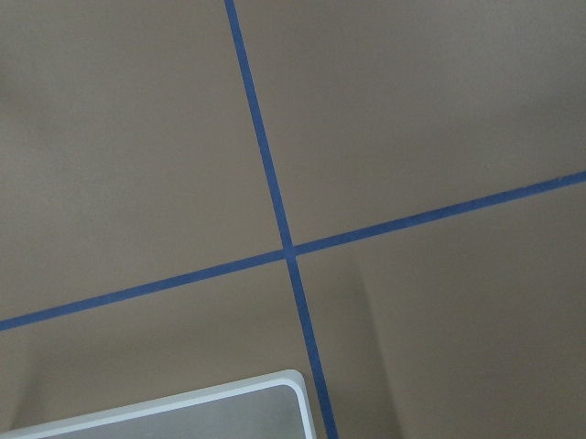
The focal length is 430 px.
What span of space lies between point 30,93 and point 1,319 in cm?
24.7

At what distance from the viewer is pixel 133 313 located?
16.74 inches

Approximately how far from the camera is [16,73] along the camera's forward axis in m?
0.479

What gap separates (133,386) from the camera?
0.413 m

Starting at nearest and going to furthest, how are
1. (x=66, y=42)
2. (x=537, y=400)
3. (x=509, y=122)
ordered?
(x=537, y=400), (x=509, y=122), (x=66, y=42)

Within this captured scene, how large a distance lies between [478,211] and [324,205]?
0.150 metres

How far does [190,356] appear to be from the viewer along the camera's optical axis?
41.3 cm

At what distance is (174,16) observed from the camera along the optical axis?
1.550 ft

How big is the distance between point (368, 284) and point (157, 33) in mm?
355

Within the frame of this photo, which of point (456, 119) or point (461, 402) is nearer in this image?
point (461, 402)

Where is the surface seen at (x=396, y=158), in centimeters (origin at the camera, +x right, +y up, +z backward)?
(10.3, 6.4, -42.8)

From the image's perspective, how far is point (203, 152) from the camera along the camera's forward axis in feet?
1.453

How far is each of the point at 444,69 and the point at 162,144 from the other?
30.4 centimetres

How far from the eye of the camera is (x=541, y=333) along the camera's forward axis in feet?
1.301

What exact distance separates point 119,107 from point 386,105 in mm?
285

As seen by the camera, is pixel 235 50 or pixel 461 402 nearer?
pixel 461 402

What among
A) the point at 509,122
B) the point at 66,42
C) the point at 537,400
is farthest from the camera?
the point at 66,42

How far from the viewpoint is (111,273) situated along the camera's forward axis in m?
0.431

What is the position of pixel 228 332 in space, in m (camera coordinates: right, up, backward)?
(-0.063, -0.107, -0.413)

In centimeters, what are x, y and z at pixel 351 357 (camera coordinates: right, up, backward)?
(5.5, -12.8, -40.3)

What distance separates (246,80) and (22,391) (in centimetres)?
38.8

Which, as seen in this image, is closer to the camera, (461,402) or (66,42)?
(461,402)

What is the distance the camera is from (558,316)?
0.397m
